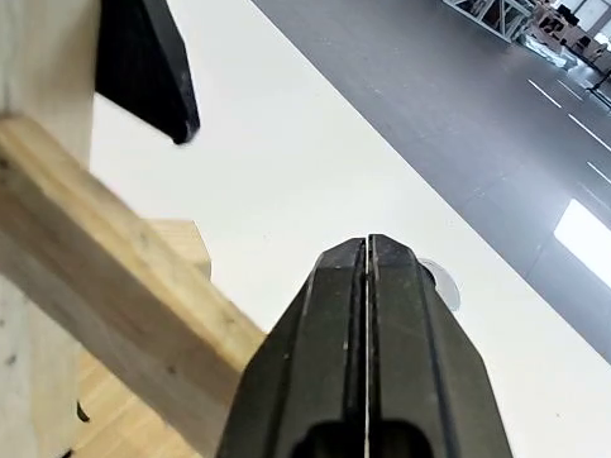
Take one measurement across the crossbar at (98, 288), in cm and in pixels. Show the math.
Real span ≈ 3.2 cm
Opposite edges: (63, 327), (154, 226)
Apparent span = √((154 − 63)² + (327 − 226)²) = 136 px
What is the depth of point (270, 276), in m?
0.279
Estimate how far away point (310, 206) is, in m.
0.353
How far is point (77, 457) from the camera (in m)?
0.157
